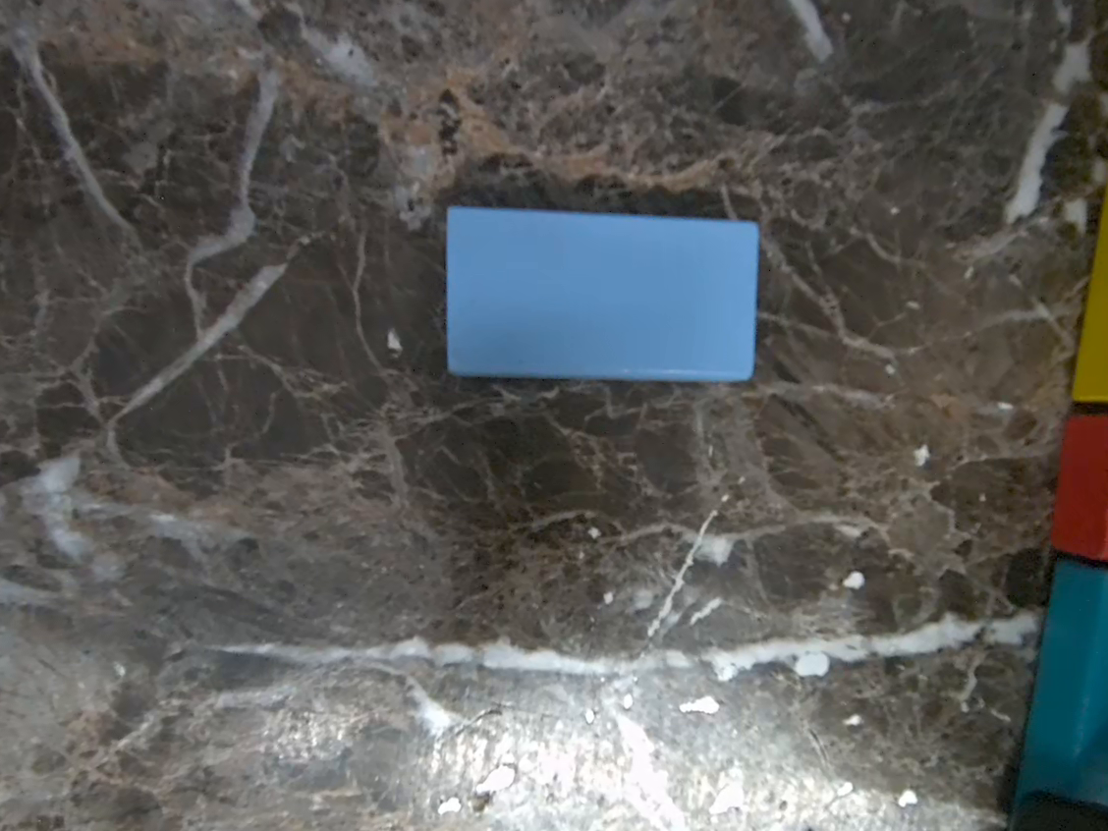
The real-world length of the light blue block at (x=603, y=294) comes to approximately 6.0 cm.
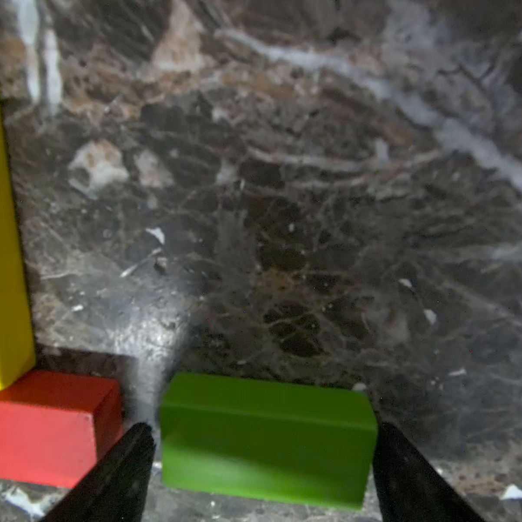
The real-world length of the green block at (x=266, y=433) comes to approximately 5.9 cm.
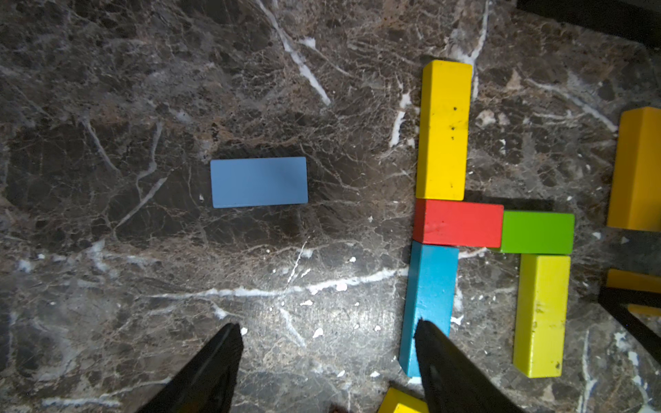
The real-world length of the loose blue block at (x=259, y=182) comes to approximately 6.0 cm.
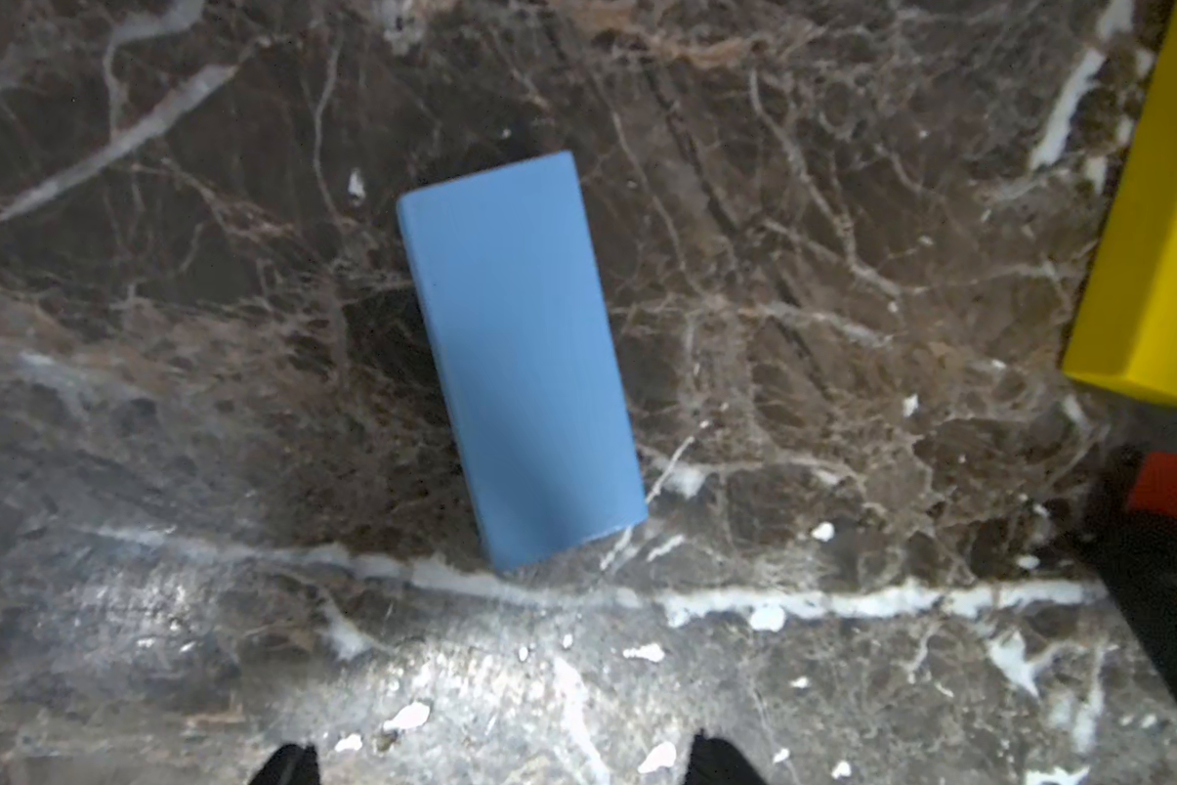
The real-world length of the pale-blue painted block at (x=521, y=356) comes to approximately 6.0 cm.
